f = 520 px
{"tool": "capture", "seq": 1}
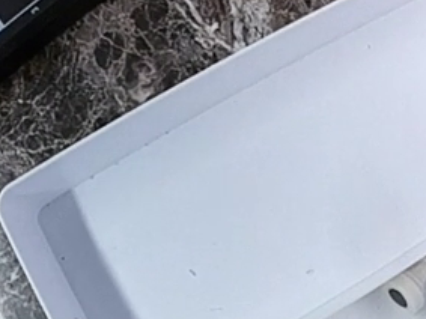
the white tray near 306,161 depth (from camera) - 220 mm
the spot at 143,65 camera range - 238 mm
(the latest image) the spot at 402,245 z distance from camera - 209 mm
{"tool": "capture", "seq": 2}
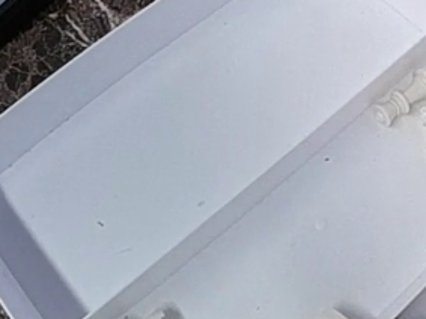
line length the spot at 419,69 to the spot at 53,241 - 205 mm
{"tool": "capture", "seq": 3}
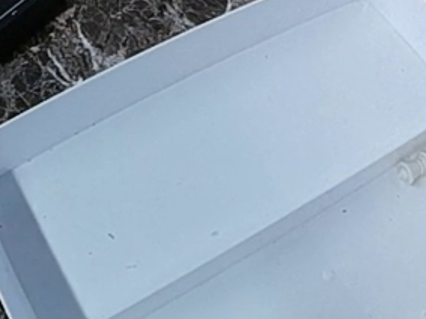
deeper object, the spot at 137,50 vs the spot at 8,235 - the spot at 137,50
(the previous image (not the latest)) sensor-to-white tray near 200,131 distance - 259 mm
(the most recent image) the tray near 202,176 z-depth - 254 mm
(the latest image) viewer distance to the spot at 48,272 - 230 mm
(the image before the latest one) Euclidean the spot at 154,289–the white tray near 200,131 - 82 mm
